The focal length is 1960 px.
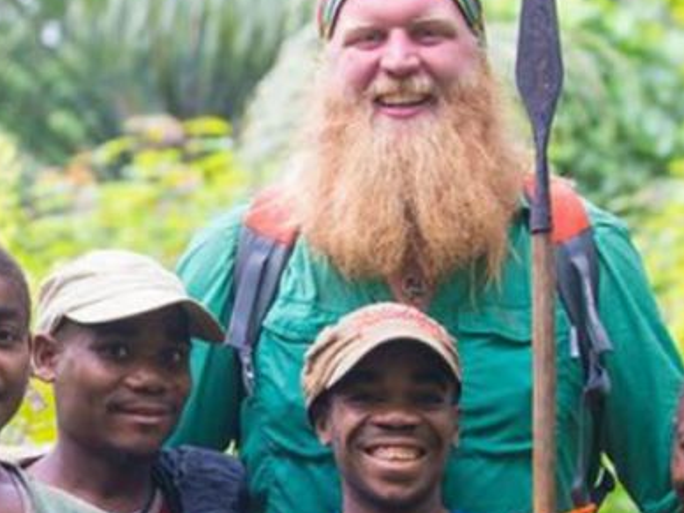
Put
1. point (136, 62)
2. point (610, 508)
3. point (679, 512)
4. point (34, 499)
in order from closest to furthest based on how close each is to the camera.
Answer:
point (34, 499), point (679, 512), point (610, 508), point (136, 62)

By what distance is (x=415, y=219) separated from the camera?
391 centimetres

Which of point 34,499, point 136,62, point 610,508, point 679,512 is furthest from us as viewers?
point 136,62

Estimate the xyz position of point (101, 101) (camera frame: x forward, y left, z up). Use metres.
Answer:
(18.07, 2.22, 1.43)

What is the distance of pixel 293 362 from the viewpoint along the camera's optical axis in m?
3.73

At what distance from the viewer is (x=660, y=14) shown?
13934 mm

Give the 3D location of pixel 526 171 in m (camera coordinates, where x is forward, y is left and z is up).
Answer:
(4.15, -0.39, 0.18)

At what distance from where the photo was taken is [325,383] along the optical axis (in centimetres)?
336

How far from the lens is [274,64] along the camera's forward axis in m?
15.1

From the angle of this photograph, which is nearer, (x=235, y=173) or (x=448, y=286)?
(x=448, y=286)

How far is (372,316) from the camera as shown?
3.38m

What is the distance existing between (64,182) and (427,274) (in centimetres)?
632

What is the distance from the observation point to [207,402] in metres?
3.89

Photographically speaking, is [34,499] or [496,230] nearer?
[34,499]

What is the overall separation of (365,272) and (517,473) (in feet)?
1.65

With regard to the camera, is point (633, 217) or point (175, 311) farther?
point (633, 217)

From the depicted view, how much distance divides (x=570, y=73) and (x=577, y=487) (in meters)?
9.17

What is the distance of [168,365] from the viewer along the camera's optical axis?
345 cm

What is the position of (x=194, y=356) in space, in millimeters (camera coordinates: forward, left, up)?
(3850, 289, -197)

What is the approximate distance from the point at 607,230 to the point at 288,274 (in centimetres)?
64

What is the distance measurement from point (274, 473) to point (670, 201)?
23.2ft

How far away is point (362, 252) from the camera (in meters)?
3.85

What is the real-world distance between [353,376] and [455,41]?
0.97 meters
